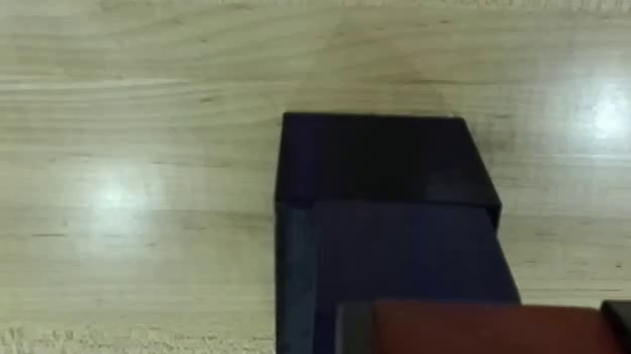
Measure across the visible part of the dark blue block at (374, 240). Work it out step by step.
Actual size ≈ 6.3 cm
Edges: (276, 241), (498, 239)
Size in pixels = sqrt((498 - 276)^2 + (241 - 239)^2) = 222 px
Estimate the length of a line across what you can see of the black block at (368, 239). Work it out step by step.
Actual size ≈ 6.3 cm
Edges: (276, 240), (499, 239)
Size in pixels = sqrt((499 - 276)^2 + (240 - 239)^2) = 223 px
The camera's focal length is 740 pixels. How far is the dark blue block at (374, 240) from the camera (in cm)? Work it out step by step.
Distance = focal length * actual size / size in pixels = 740 * 6.3 / 222 = 21.0 cm
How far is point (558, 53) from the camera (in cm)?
25.9
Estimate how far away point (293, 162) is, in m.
0.23
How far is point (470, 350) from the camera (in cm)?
14.5
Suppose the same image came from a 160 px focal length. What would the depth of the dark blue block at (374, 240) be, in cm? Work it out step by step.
Distance = focal length * actual size / size in pixels = 160 * 6.3 / 222 = 4.5 cm
